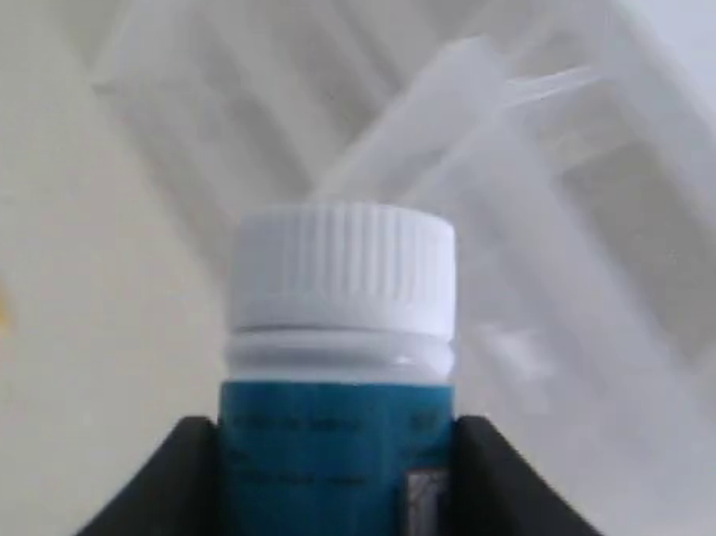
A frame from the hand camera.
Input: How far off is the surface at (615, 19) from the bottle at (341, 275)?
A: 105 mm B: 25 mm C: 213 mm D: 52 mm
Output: C
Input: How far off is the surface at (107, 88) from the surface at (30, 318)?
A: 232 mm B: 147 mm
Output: B
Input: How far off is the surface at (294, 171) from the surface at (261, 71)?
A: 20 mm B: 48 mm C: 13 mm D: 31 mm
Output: B
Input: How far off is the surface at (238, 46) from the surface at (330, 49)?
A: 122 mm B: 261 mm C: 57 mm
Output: C
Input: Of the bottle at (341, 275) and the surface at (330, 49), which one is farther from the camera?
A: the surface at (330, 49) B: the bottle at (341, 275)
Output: A
